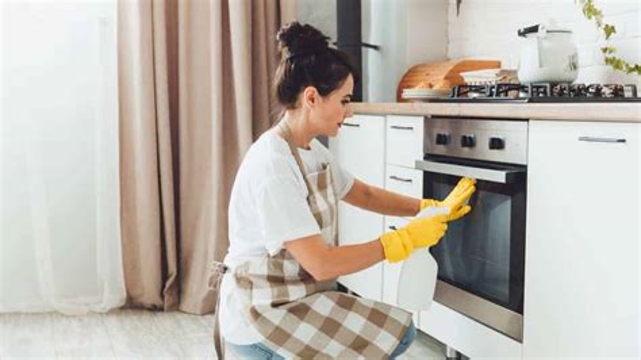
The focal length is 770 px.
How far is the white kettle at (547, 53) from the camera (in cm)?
237.3
